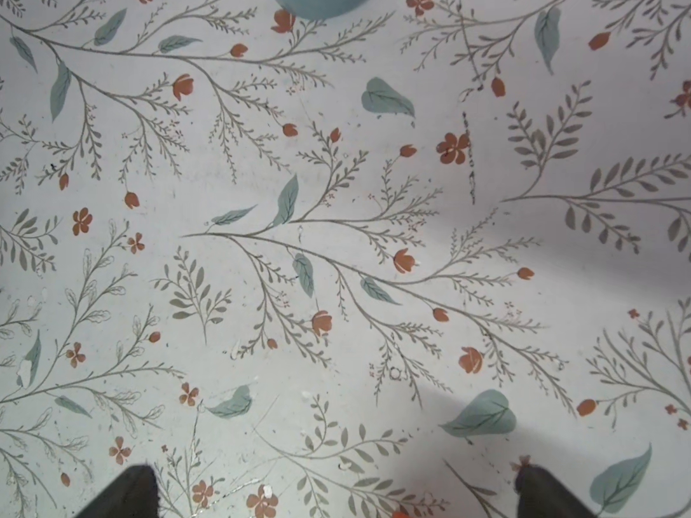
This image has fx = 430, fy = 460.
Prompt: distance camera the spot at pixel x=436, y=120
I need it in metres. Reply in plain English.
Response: Close to 0.226 meters.

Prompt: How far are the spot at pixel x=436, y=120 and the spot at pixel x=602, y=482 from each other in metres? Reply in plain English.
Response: About 0.177 meters, straight-line.

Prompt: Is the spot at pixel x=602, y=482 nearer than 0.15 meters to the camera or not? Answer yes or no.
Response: no

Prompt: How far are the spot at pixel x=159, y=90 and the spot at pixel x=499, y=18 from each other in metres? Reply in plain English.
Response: Straight line: 0.207 meters.

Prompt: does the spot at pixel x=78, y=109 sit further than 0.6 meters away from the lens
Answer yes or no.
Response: no

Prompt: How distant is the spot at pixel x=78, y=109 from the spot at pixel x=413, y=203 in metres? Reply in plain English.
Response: About 0.236 meters apart.

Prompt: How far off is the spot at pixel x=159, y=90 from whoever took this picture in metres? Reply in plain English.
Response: The depth is 0.270 meters.

